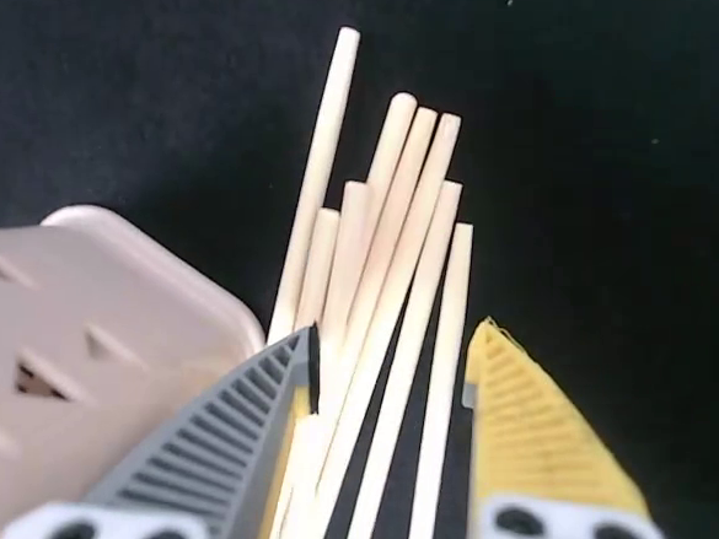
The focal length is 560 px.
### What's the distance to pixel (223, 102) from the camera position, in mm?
137mm from the camera.

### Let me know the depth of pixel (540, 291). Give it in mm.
Maybe 133mm.

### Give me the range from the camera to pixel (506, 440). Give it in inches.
Close to 3.9in.

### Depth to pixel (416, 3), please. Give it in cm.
It's roughly 12.7cm from the lens.

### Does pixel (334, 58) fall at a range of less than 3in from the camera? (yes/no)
no

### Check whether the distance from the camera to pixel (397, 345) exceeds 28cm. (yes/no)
no

